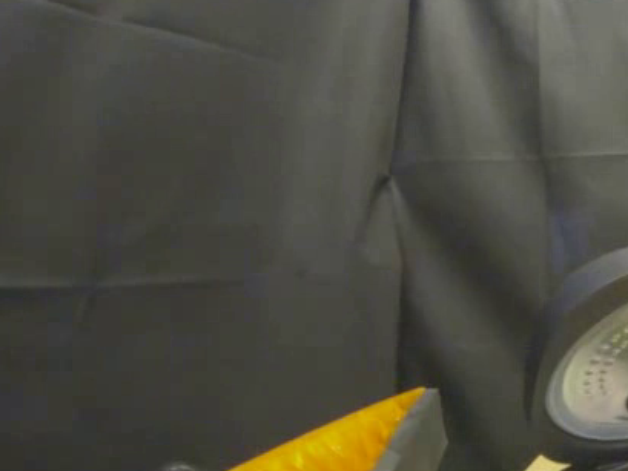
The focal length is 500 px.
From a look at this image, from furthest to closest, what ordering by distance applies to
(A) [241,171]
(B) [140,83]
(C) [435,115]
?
(C) [435,115], (A) [241,171], (B) [140,83]

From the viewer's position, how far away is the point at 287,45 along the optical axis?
0.857 meters

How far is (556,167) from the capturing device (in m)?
0.792

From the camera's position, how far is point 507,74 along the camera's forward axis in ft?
2.834

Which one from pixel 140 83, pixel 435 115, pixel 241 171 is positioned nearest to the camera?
pixel 140 83

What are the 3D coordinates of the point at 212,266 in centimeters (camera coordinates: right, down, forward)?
(-16.6, 5.9, 78.0)

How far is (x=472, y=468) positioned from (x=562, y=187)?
76.8cm

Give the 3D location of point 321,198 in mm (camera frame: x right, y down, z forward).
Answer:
(15, -76, 913)

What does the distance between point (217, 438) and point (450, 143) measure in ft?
2.542

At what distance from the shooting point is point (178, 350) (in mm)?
736

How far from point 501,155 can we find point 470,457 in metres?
0.775

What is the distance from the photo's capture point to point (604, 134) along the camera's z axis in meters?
0.730

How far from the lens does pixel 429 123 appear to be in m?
0.972

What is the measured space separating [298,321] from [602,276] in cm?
62.4

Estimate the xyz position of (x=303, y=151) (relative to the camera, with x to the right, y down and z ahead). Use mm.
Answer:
(-22, -169, 889)

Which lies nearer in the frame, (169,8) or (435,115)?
(169,8)

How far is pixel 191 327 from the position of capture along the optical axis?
753 millimetres

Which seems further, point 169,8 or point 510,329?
point 510,329

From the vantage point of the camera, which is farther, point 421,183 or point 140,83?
point 421,183

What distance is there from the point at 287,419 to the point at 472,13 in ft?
3.311

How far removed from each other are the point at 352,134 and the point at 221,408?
633 millimetres

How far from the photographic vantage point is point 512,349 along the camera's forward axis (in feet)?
2.873

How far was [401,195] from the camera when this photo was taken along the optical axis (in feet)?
3.336
